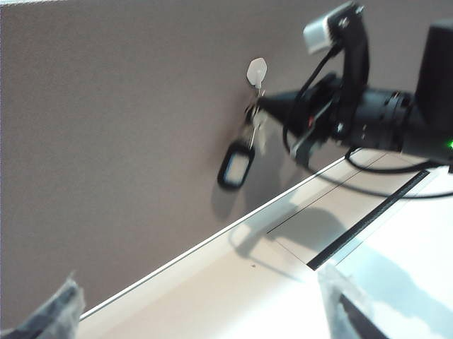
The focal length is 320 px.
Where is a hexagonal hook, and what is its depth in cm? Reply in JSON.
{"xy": [257, 70], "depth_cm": 37.8}
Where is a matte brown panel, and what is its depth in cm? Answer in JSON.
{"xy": [127, 126], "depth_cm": 30.2}
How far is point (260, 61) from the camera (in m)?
0.375
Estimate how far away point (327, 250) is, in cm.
47.7
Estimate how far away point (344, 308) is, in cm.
8.5
